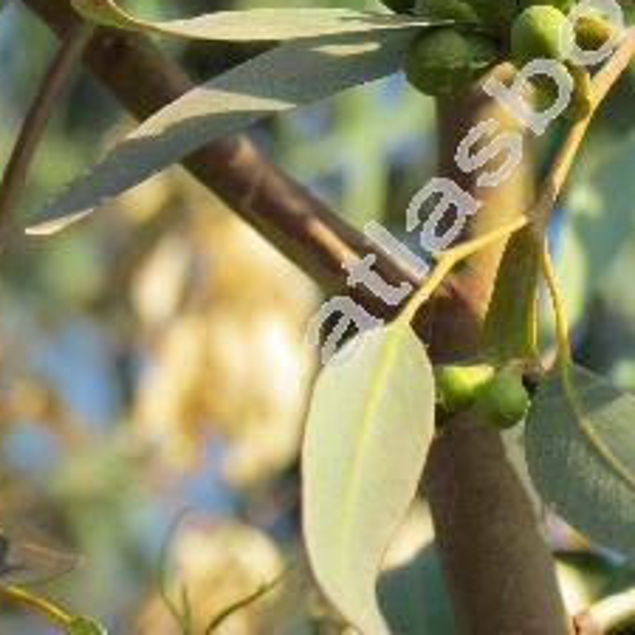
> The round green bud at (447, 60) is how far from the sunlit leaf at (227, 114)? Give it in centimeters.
4 centimeters
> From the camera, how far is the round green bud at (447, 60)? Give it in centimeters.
62 centimeters
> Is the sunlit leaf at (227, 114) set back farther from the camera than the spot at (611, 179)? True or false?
false
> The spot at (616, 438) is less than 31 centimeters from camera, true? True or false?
false
